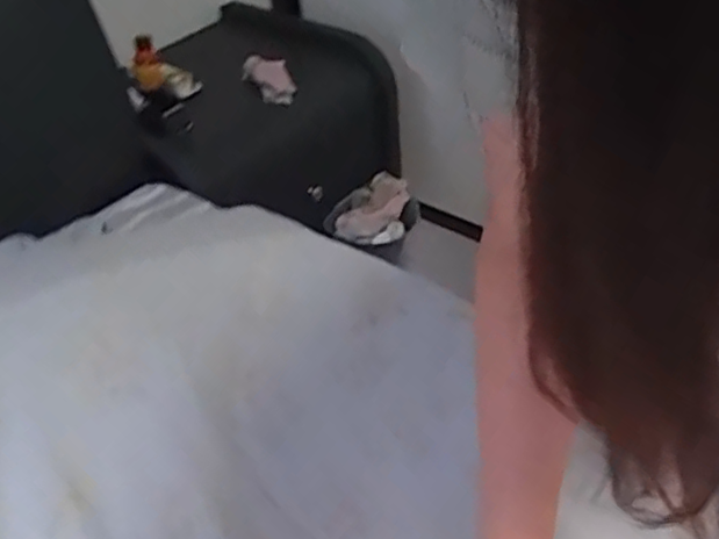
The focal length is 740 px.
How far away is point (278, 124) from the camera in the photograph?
126.5 cm

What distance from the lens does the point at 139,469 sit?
0.540m

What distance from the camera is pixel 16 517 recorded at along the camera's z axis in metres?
0.497

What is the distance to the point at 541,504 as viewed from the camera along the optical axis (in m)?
0.412

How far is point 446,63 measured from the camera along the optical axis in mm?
1439

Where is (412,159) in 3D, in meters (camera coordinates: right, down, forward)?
(0.105, -0.215, 1.441)

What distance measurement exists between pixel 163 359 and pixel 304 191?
2.219 feet

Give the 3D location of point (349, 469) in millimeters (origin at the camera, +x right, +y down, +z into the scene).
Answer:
(-8, 156, 575)

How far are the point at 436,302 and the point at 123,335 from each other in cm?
30.7

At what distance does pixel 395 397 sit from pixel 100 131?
1129 mm

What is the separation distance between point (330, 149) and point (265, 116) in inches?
4.90

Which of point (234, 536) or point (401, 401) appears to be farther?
point (401, 401)

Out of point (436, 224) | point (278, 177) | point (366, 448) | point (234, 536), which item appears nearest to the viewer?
point (234, 536)

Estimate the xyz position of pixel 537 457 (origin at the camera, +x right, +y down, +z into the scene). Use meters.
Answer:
(0.101, 0.106, 0.418)

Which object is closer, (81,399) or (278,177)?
(81,399)

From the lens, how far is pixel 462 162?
56.19 inches

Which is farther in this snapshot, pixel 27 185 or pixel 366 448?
pixel 27 185

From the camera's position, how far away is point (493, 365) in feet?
1.419

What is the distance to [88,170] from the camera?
4.995ft

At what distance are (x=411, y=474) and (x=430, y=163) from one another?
0.952 meters

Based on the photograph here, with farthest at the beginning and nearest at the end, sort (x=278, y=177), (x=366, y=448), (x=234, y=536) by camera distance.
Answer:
(x=278, y=177)
(x=366, y=448)
(x=234, y=536)

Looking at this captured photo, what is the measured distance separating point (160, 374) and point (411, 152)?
36.82 inches

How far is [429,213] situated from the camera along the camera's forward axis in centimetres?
136.7
